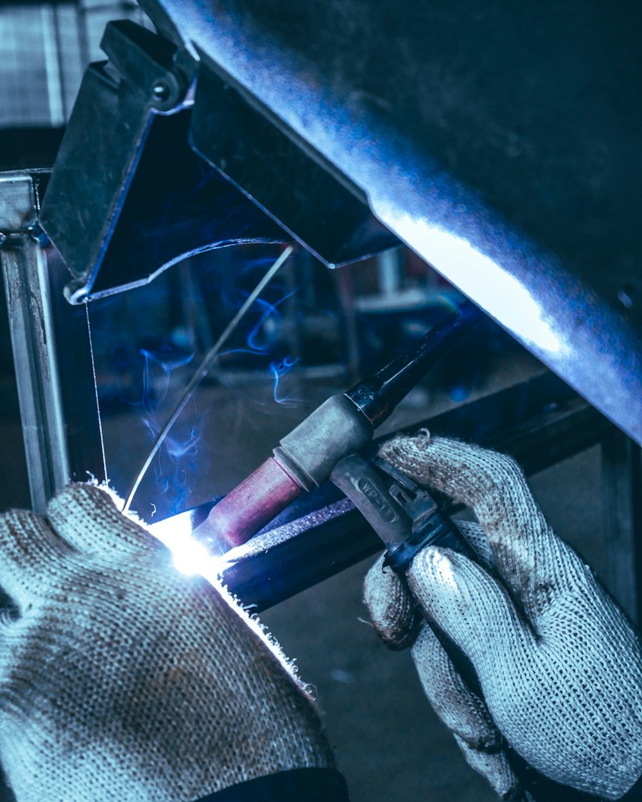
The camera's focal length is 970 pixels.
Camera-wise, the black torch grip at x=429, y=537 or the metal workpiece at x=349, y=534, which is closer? the black torch grip
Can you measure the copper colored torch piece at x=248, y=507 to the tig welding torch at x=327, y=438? ~3.8 centimetres
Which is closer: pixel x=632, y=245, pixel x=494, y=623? pixel x=632, y=245
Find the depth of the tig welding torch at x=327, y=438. ~34.7 centimetres
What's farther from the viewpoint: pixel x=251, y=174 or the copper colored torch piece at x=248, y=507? the copper colored torch piece at x=248, y=507
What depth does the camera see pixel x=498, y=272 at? ~25.5 centimetres
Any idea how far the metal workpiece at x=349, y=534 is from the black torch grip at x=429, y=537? ~6.3 centimetres
